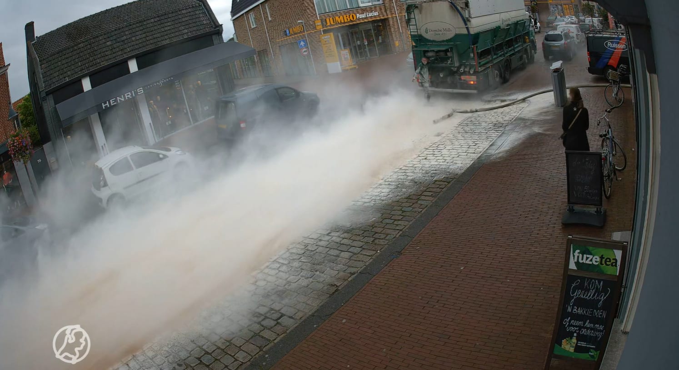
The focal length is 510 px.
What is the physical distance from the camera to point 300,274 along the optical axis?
754 cm

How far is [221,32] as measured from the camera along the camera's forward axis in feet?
81.7

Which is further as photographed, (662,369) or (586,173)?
(586,173)

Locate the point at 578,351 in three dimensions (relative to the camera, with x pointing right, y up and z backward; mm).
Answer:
(2038, -1415, -4309)

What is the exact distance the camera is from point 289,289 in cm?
716

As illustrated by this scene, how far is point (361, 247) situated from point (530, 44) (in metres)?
16.8

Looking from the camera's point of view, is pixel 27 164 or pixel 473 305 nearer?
pixel 473 305

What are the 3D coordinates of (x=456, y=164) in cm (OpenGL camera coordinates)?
(249, 43, -1076)

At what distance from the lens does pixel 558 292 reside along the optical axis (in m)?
5.68

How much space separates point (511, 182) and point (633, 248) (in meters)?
4.42

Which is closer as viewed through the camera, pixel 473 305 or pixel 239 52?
pixel 473 305

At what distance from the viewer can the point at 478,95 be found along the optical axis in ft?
54.7

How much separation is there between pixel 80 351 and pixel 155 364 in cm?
138

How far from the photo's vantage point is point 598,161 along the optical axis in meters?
6.91

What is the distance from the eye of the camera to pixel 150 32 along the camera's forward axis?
77.4ft

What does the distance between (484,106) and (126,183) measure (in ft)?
34.2

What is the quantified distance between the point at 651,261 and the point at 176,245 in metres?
7.88

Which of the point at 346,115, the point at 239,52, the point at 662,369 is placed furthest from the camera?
the point at 239,52

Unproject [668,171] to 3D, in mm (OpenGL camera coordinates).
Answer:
(2099, 85, -3225)

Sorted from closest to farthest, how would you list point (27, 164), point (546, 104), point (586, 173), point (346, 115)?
point (586, 173)
point (546, 104)
point (346, 115)
point (27, 164)

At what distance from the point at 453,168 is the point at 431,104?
263 inches

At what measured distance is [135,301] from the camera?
25.2ft

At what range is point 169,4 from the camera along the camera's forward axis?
25125mm
